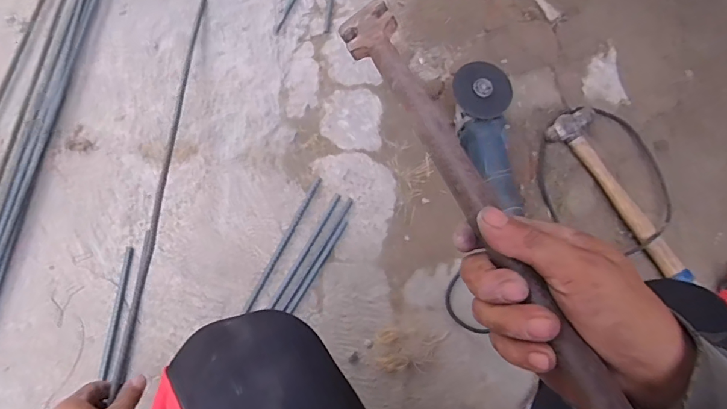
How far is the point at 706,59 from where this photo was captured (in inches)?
35.05

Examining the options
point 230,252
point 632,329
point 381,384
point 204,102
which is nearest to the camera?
point 632,329

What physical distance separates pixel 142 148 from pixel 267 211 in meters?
0.24

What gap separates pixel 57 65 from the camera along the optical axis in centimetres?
83.9

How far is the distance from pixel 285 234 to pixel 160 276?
20.0cm

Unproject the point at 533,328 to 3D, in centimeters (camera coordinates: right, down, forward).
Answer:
(8.7, 6.4, 22.9)

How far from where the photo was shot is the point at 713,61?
0.89m

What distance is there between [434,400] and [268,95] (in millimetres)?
573

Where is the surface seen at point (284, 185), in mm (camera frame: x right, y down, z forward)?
(-128, -30, 761)

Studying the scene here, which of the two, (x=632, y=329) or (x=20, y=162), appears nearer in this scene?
(x=632, y=329)

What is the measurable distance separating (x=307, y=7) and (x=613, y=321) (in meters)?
0.82

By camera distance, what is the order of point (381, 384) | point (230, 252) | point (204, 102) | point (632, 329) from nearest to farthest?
point (632, 329)
point (381, 384)
point (230, 252)
point (204, 102)

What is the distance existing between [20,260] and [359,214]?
20.76 inches

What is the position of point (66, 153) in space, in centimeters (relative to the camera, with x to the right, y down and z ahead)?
(-48.8, -8.2, 77.9)

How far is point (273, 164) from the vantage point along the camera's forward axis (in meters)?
0.78

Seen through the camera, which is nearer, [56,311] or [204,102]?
[56,311]

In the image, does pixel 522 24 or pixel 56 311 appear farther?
pixel 522 24

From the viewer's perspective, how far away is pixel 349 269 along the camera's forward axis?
711mm

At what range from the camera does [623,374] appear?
222mm

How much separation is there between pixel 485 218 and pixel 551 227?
0.152 feet

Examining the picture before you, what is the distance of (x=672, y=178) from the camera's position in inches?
30.37

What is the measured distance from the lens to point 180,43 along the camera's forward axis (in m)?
0.86

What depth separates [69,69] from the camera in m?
0.84
